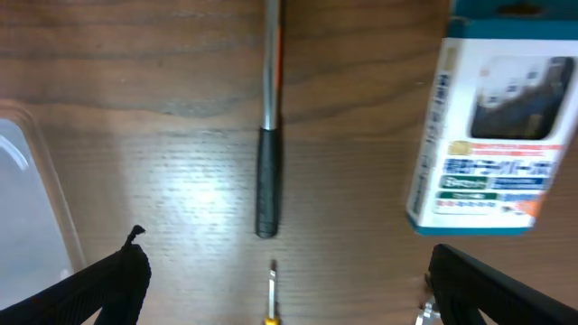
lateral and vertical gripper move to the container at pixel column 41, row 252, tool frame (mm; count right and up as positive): -189, -85
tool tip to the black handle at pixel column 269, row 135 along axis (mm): 97
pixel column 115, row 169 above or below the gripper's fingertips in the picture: above
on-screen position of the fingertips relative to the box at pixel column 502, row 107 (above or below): below
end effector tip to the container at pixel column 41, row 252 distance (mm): 231
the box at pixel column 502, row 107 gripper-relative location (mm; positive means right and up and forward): 127, 28, 99
